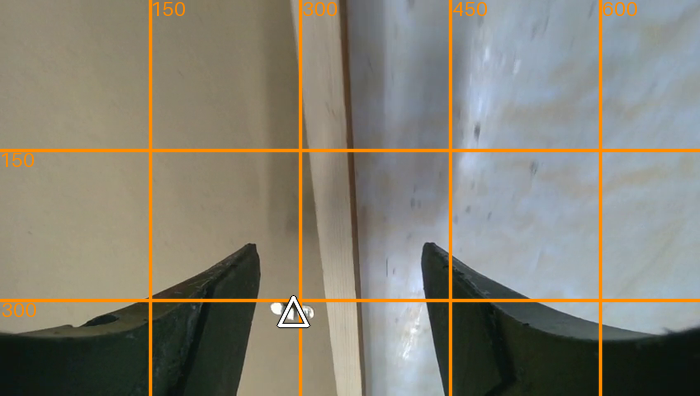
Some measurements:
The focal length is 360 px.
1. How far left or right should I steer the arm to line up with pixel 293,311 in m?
Approximately 0.029 m to the left.
